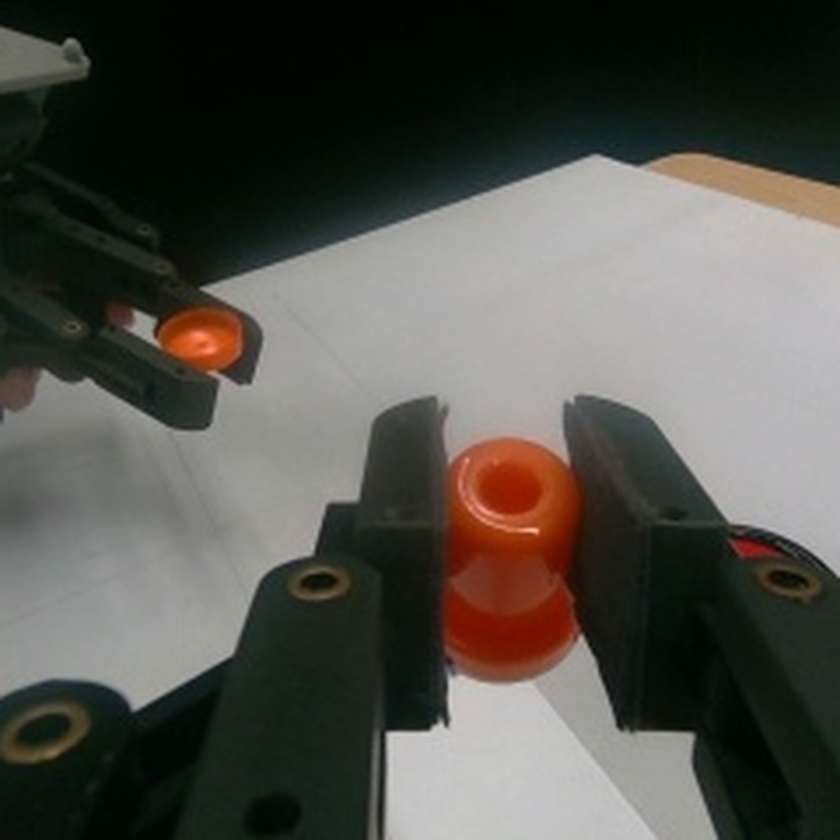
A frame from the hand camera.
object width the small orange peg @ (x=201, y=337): 0.026 metres
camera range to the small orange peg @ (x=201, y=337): 0.247 metres
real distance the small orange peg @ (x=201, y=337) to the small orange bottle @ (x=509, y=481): 0.185 metres
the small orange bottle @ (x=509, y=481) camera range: 0.087 metres
